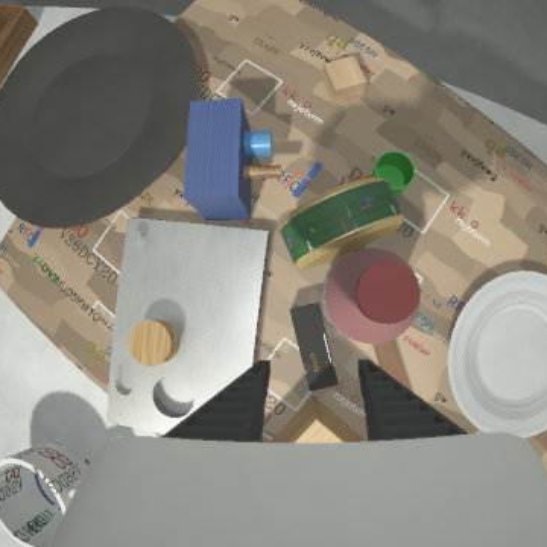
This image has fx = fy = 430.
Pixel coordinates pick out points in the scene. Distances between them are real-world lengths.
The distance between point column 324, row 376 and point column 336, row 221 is 11.9cm.
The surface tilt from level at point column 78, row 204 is 18 degrees.
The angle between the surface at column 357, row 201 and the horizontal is 11 degrees.
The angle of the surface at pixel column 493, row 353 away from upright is 90 degrees.
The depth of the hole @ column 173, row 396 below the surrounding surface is 1.6cm.
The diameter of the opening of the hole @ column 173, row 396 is 3.5cm.
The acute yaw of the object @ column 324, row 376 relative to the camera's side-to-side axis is 77 degrees.
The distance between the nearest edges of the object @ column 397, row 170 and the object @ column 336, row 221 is 0.6cm.
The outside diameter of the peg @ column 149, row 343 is 3.4cm.
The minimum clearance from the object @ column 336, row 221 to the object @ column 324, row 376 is 2.6cm.
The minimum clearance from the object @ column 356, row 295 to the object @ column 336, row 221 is 0.8cm.
